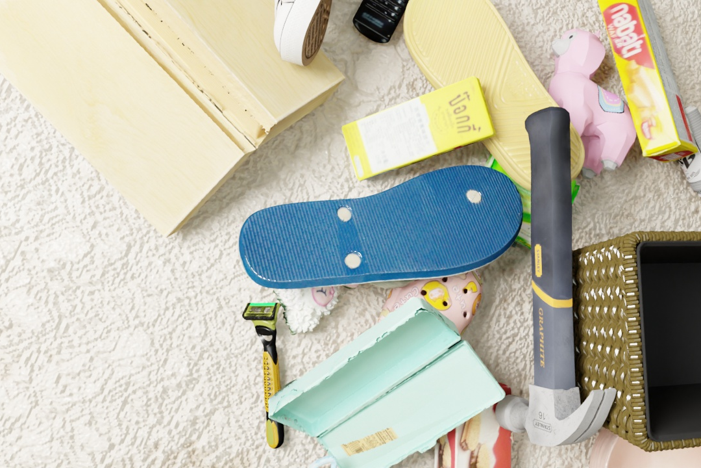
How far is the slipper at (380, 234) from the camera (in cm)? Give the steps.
Edges: (243, 267), (522, 205)
Real size across the view: about 28.4 cm
Size in pixels = sqrt((522 - 243)^2 + (267 - 205)^2) = 286 px
Focal length: about 600 px
Distance = focal length * real size / size in pixels = 600 * 28.4 / 286 = 59.6 cm
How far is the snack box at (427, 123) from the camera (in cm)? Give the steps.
Edges: (348, 151), (487, 105)
Real size across the view: about 14.9 cm
Size in pixels = sqrt((487 - 348)^2 + (151 - 105)^2) = 146 px
Distance = focal length * real size / size in pixels = 600 * 14.9 / 146 = 61.2 cm
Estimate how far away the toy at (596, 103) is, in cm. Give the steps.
Edges: (563, 33), (617, 167)
Real size across the view: about 16.6 cm
Size in pixels = sqrt((617 - 563)^2 + (167 - 33)^2) = 144 px
Distance = focal length * real size / size in pixels = 600 * 16.6 / 144 = 69.2 cm
